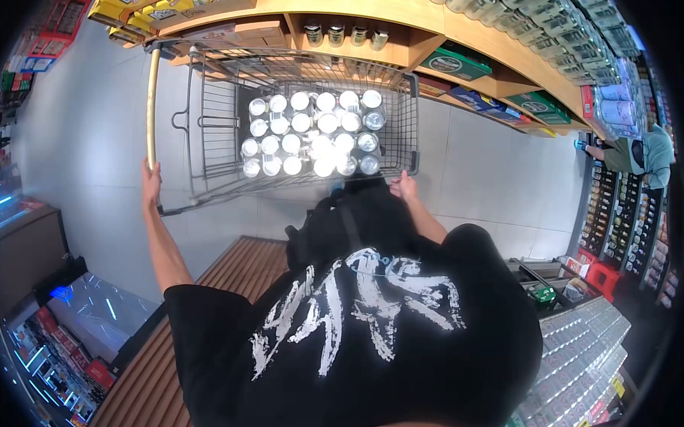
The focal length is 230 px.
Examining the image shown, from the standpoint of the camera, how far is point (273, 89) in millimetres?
820

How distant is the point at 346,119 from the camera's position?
618 millimetres

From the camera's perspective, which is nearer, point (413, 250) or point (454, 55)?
point (413, 250)

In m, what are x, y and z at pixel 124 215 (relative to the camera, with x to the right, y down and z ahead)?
(-1.683, 0.011, 1.212)

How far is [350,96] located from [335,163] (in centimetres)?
19.8

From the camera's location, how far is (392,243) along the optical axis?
456 millimetres

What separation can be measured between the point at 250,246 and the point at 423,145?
1.194 m

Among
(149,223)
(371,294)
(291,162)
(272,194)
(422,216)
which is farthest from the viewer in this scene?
(272,194)

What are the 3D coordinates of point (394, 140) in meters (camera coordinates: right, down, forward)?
(0.216, -0.299, 0.907)

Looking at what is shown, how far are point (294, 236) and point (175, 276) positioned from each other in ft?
1.030

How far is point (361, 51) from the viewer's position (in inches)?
31.86

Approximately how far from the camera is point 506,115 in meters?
1.067

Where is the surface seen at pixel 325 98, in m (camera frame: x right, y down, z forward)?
(-0.043, -0.327, 0.606)

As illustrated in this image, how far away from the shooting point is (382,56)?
2.700ft

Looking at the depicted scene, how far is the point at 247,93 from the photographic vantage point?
687 millimetres

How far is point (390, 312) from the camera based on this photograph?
28.2cm

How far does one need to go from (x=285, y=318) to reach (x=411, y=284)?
0.647 feet

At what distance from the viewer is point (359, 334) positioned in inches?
9.27

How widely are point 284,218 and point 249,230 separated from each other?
0.261 m

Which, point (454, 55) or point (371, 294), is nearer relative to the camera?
point (371, 294)

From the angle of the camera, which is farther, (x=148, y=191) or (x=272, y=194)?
(x=272, y=194)

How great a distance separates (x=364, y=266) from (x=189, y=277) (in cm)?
33.6

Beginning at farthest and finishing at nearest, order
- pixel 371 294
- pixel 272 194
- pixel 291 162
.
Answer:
pixel 272 194
pixel 291 162
pixel 371 294
